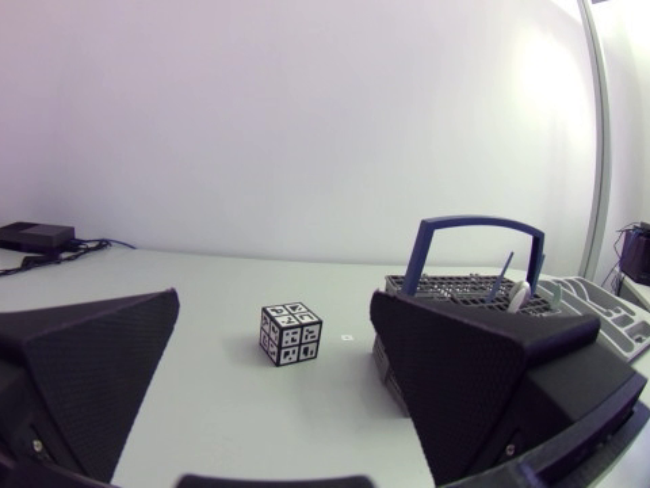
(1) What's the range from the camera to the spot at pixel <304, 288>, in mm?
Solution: Maybe 642 mm.
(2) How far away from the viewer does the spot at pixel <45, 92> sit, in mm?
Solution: Estimated at 539 mm.
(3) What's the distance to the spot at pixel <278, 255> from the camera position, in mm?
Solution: It's roughly 811 mm from the lens.
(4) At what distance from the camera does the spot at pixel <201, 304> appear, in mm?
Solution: The depth is 498 mm.
